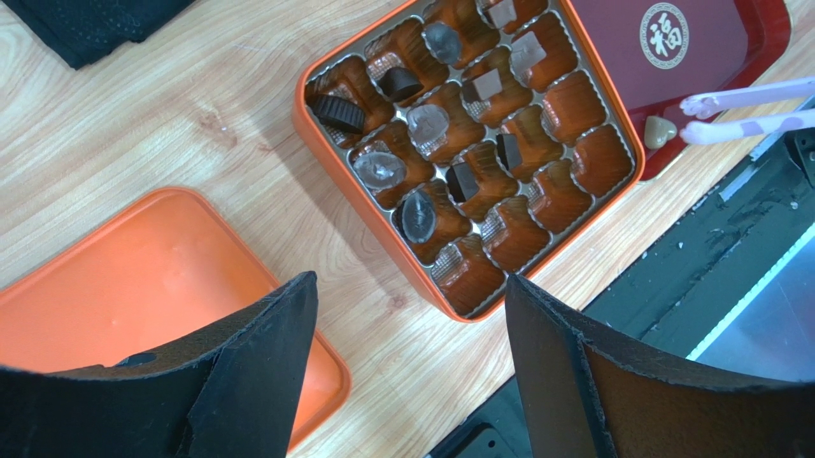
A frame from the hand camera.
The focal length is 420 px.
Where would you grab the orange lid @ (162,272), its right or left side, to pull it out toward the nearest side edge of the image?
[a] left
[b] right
[a] left
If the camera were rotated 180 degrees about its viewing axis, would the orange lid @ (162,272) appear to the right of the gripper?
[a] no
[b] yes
[b] yes
